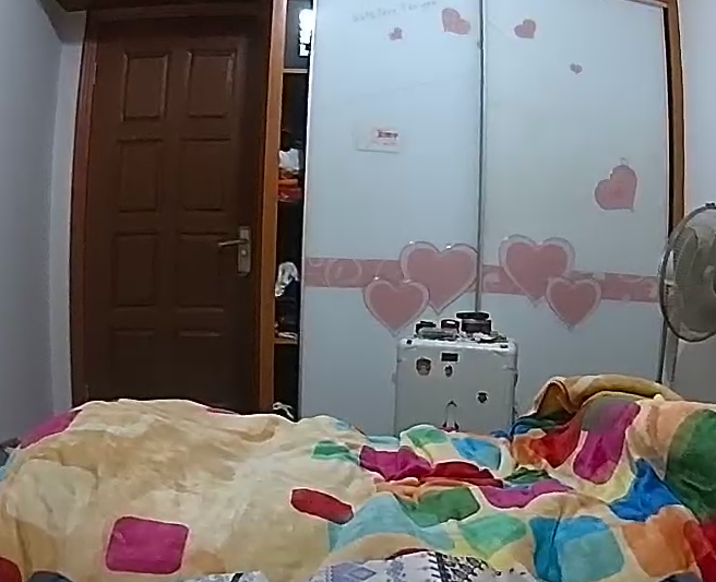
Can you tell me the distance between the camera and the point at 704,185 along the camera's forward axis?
2.230 m

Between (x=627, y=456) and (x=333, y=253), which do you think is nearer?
(x=627, y=456)

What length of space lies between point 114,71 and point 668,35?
2357 mm

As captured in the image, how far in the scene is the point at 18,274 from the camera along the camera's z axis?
95.58 inches

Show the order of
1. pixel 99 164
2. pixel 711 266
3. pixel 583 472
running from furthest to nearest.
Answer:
pixel 99 164 → pixel 711 266 → pixel 583 472

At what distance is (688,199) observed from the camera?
2.337m

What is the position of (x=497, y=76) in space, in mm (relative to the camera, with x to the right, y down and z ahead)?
(497, -788, 2326)

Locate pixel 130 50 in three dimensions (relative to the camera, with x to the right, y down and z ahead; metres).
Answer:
(-1.022, -1.118, 2.805)

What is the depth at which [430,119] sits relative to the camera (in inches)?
91.46

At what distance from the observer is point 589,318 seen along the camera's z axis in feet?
7.713

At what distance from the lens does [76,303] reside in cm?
279.9

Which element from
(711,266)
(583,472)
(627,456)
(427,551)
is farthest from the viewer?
(711,266)

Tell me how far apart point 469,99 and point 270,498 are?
1861mm

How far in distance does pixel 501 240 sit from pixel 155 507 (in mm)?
1801

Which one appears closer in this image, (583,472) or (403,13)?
(583,472)

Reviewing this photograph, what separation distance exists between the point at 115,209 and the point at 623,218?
6.861 feet

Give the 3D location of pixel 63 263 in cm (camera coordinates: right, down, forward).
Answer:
(-129.9, -15.1, 278.2)

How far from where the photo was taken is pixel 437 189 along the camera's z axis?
2.330m

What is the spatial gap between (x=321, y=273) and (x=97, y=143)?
1293mm

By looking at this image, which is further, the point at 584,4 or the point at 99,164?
the point at 99,164

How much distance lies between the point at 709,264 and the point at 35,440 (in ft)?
6.053

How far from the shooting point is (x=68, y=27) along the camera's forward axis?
2750 millimetres

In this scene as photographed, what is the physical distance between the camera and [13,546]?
2.260 ft
